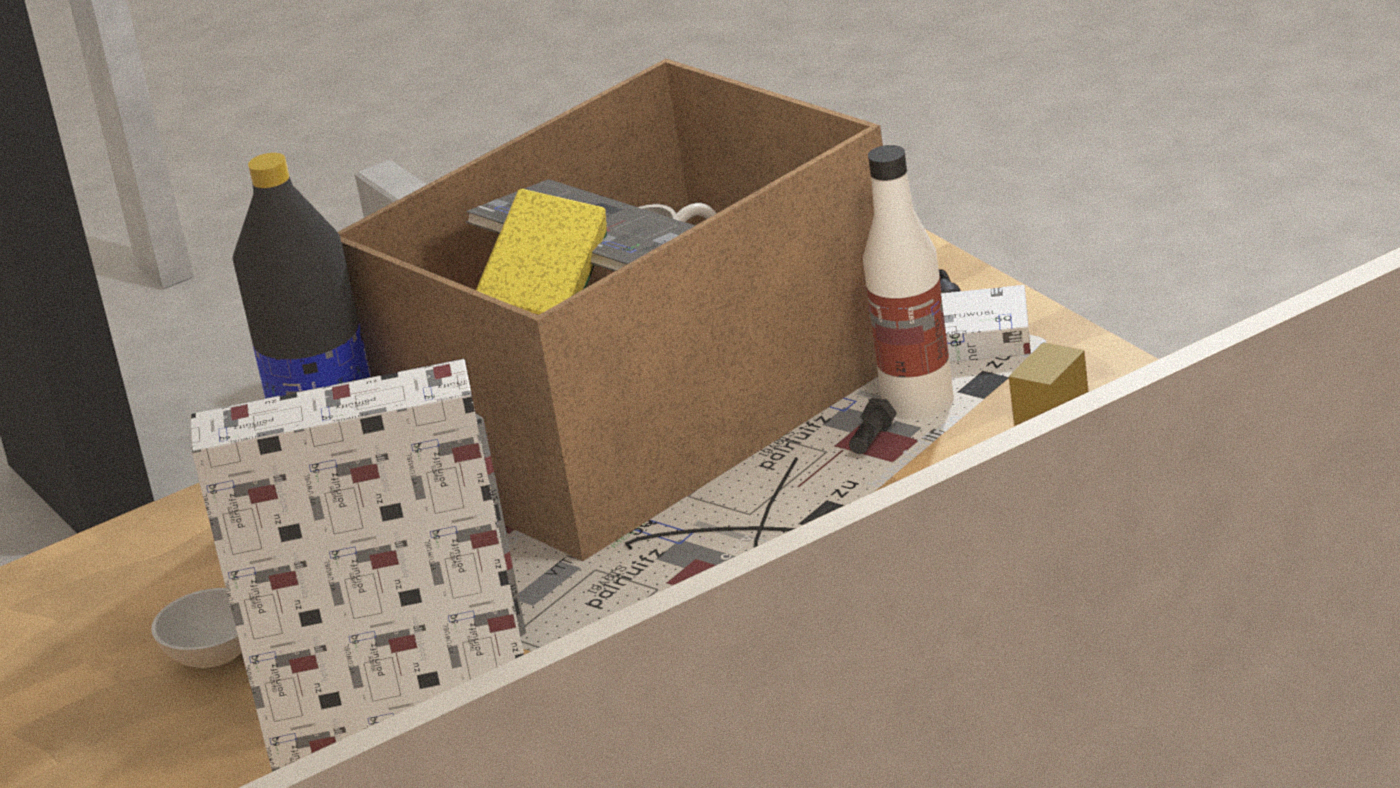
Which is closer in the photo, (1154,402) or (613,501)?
(1154,402)

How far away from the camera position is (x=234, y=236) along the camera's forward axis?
16.366ft

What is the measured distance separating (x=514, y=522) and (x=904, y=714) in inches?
24.45

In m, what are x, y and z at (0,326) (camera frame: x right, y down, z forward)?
(-0.853, -0.082, 4.256)

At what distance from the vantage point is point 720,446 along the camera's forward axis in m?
2.84

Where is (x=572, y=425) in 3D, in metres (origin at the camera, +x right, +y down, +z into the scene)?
(-0.099, 0.025, 2.715)

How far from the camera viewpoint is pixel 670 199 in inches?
121.48

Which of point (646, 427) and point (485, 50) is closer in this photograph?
point (646, 427)

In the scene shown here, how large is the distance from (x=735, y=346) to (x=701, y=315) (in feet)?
0.17

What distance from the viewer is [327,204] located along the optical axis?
5.04 metres

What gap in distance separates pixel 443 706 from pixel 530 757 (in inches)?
2.88

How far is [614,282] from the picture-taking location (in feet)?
8.87

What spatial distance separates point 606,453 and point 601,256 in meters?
0.16

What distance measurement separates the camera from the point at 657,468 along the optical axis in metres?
2.80

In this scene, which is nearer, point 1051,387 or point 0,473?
point 1051,387

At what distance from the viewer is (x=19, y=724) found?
105.50 inches

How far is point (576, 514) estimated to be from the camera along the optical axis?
274.6cm
